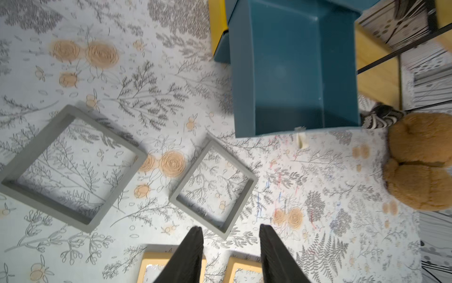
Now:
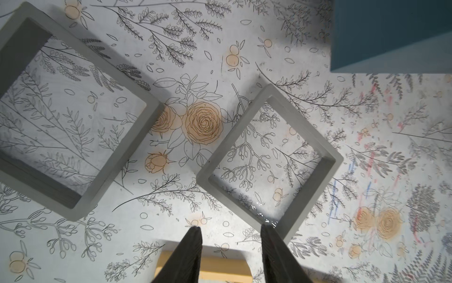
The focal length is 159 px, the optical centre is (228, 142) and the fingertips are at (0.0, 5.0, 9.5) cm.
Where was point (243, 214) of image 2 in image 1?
[201, 220]
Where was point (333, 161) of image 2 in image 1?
[252, 181]
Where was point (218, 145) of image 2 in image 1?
[182, 176]
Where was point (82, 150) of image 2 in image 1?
[91, 187]
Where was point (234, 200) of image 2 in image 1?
[194, 211]
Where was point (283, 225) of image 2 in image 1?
[226, 225]
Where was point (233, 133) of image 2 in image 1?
[191, 168]
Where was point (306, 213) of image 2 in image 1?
[238, 216]
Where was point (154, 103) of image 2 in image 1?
[141, 153]
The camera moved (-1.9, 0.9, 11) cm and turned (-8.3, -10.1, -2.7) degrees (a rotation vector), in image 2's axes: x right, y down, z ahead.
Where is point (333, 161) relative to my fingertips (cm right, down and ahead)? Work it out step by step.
Same point in image 1: (252, 181)
Lens distortion: small
Without the rotation = (252, 181) rotated by (8.3, 10.1, 2.7) degrees = (279, 160)
Disparity in x = 279 - 333 = -54 px
Pixels from centre = 279 - 228 = 51 px
Depth = (focal length * move right - pixels from centre * move ahead) / disparity = (159 * (-1.9) - 51 * 11) / (-54) = (-302.1 - 561) / (-54) = -863.1 / (-54) = 16.0 cm
Right of the camera = (x - centre x) * depth / focal length = (333 - 228) * 16.0 / 159 = 10.6 cm
Down from the camera = (y - centre y) * depth / focal length = (161 - 142) * 16.0 / 159 = 1.9 cm
Offset = (right, down, depth) - fingertips = (10.6, 1.9, 16.0) - (0.0, 5.0, 9.5) = (10.6, -3.1, 6.5) cm
Would closing now pinch that exact spot? no
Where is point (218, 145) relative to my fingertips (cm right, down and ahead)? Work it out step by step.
Same point in image 1: (182, 176)
Lens distortion: small
Without the rotation = (182, 176) rotated by (8.3, 10.1, 2.7) degrees = (211, 150)
Disparity in x = 211 - 218 = -7 px, too small to triangulate
Estimated depth: about 15.7 cm
Right of the camera = (x - centre x) * depth / focal length = (218 - 228) * 15.7 / 159 = -1.0 cm
Down from the camera = (y - centre y) * depth / focal length = (145 - 142) * 15.7 / 159 = 0.3 cm
Offset = (right, down, depth) - fingertips = (-1.0, 0.3, 15.7) - (0.0, 5.0, 9.5) = (-1.0, -4.7, 6.2) cm
Would closing now pinch that exact spot? no
